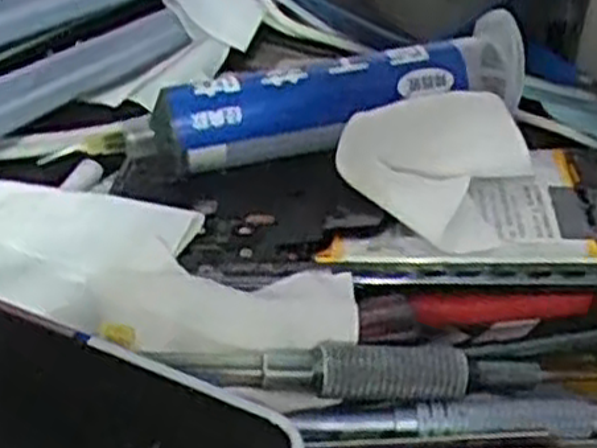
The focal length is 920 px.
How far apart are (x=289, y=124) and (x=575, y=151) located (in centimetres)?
9.0

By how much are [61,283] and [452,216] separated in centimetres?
10.0

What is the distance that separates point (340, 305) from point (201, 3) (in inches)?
6.44

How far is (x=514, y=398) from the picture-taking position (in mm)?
211

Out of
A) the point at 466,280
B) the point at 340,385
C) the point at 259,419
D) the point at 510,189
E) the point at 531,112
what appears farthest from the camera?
the point at 531,112

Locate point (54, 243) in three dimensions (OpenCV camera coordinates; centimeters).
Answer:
(-6.2, 0.5, 23.9)

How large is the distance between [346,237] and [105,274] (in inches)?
2.42

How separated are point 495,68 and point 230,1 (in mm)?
110

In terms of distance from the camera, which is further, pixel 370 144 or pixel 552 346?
pixel 370 144

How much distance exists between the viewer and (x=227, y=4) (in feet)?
1.137

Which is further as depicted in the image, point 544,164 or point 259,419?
point 544,164

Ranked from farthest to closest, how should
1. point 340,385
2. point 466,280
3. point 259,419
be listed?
point 466,280 > point 340,385 > point 259,419

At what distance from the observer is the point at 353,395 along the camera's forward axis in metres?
0.203

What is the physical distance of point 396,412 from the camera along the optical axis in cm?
20.6

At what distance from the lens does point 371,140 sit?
258 millimetres

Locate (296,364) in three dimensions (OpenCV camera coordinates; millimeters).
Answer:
(0, 31, 203)

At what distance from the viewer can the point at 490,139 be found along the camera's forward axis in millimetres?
258

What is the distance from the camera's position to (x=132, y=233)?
0.240 metres

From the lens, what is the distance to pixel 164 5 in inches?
13.09

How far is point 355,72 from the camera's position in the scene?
0.271 meters

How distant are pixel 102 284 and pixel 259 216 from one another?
0.047 m

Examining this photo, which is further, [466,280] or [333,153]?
[333,153]

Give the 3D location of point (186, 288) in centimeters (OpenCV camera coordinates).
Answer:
(-2.7, 1.6, 22.4)
